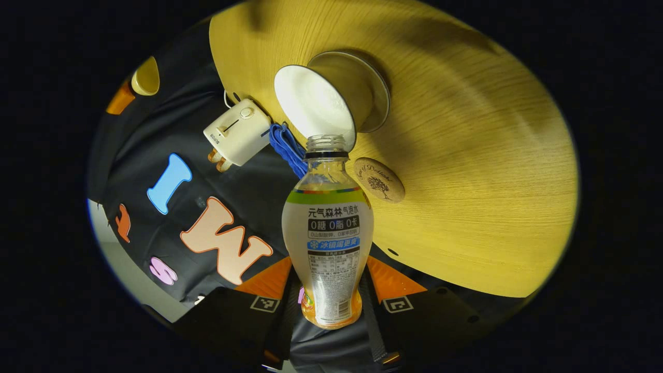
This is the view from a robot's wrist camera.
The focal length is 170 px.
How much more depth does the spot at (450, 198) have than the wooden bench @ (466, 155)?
5.0 cm
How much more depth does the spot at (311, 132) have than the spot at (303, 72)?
6.6 cm
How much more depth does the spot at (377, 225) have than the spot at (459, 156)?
35.5 cm
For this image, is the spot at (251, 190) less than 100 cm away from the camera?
yes
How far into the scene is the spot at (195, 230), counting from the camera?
49.2 cm
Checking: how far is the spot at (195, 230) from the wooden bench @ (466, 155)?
80.6 cm
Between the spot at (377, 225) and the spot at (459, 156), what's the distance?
38.6 cm
